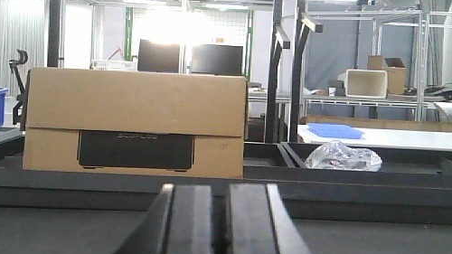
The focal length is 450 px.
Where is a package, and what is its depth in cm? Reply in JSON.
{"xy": [93, 120], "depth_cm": 96.1}
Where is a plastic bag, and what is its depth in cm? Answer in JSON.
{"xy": [333, 155], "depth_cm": 173.0}
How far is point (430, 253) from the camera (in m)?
0.81
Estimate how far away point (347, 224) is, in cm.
93.5
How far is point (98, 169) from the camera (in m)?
0.97
